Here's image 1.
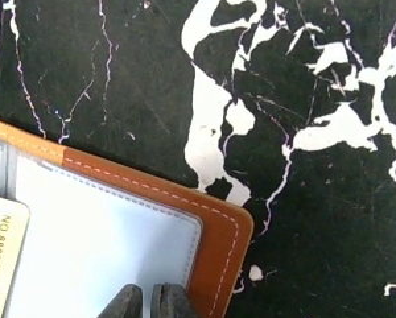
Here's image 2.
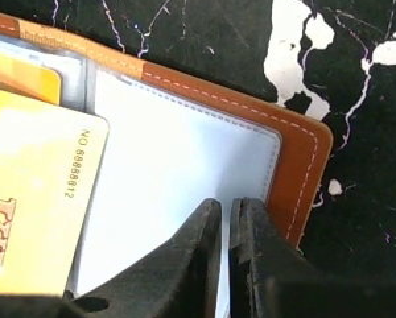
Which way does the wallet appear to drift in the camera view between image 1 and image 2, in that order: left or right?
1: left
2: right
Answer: 2
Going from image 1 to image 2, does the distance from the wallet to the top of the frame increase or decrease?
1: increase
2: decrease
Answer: 2
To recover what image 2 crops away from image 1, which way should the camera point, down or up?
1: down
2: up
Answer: 2
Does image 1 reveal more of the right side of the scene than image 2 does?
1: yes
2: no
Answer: 1
